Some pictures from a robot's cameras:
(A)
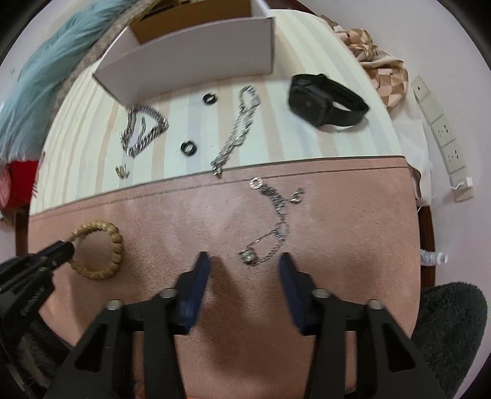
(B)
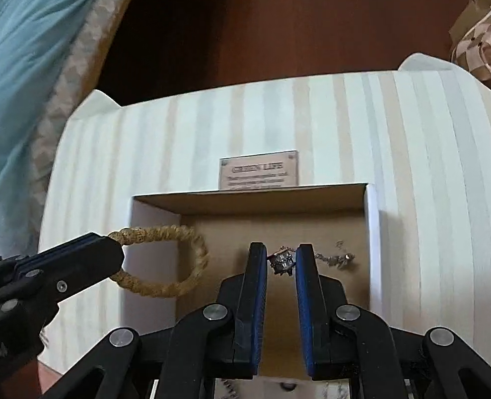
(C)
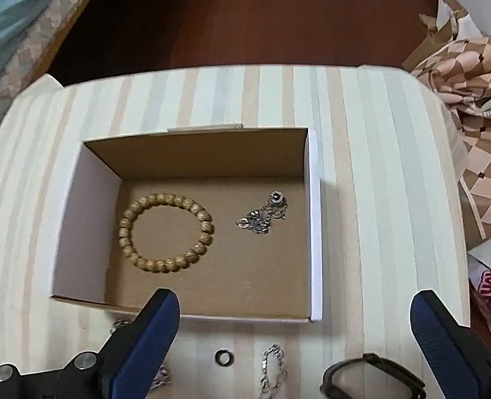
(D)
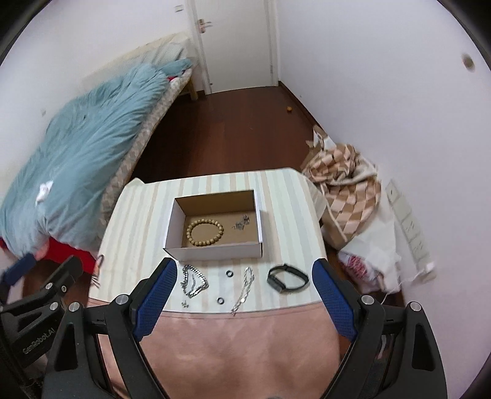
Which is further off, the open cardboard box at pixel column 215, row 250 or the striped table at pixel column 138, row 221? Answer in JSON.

{"estimate": "striped table"}

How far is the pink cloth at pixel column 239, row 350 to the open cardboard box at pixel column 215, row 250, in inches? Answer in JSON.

{"estimate_in": 7.5}

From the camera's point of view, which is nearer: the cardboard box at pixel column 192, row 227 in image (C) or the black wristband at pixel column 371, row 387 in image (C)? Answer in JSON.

{"estimate": "black wristband"}

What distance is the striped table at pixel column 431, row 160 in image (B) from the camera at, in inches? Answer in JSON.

{"estimate_in": 8.5}

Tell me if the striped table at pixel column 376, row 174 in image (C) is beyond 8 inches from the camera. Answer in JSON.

{"estimate": true}

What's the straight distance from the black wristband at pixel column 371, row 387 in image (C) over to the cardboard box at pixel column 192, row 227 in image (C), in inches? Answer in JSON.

{"estimate_in": 7.4}

